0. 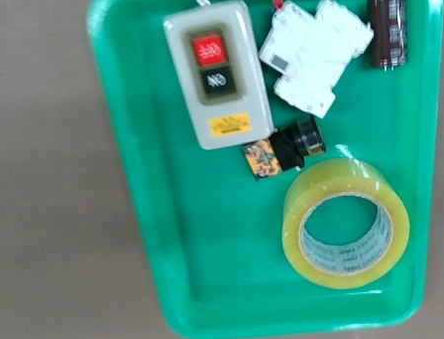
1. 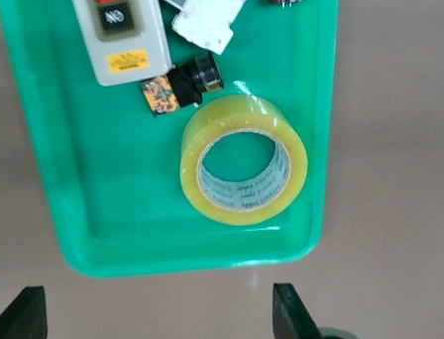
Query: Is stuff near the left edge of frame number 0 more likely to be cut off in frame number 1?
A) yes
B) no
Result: A
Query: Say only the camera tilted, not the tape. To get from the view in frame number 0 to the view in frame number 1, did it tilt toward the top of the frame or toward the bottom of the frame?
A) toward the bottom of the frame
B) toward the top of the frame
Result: A
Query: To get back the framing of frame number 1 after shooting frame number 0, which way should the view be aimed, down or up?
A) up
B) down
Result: B
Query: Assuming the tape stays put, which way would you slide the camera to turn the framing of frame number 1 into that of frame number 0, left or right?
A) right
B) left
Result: B
